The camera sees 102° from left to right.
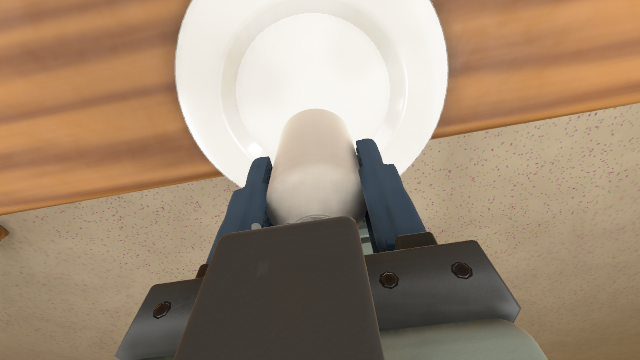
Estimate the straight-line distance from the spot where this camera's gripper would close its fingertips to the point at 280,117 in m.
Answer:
0.141

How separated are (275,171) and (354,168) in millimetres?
38

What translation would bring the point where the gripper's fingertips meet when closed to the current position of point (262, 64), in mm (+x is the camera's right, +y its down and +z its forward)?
(-53, -103, 91)

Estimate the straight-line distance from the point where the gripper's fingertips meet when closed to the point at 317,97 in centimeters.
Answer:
13.5

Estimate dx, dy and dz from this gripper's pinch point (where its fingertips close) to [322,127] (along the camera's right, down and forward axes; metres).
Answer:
(0.004, -0.022, -0.013)

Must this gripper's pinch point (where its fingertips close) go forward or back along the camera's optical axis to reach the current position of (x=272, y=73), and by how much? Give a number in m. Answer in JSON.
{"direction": "forward", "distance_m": 0.096}

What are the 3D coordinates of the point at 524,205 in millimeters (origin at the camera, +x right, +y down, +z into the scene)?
(1174, 146, 1503)

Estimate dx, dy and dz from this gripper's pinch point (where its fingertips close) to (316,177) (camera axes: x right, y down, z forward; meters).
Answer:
(0.001, 0.006, -0.048)

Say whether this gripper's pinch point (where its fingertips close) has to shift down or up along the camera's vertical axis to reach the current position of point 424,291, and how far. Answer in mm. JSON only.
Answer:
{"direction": "down", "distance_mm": 34}

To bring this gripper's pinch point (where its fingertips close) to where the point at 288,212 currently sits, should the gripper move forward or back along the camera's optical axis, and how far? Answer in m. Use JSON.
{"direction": "back", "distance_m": 0.048}

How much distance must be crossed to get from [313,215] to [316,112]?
0.081 meters

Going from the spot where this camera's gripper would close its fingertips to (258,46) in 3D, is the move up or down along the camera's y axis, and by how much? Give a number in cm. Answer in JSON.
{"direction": "up", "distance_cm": 11.5}

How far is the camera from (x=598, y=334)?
2.432 metres

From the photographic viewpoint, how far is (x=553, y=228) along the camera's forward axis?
5.304 ft

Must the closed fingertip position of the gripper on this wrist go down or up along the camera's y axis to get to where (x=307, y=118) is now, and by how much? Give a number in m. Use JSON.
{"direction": "up", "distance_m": 0.029}

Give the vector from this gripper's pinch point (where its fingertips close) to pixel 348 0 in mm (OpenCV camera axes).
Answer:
(26, -139, 56)

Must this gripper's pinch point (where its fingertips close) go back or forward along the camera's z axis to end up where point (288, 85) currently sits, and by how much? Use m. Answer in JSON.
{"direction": "forward", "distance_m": 0.103}

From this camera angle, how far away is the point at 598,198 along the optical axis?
1489 mm

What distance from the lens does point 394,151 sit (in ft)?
0.960

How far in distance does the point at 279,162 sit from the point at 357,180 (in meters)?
0.039
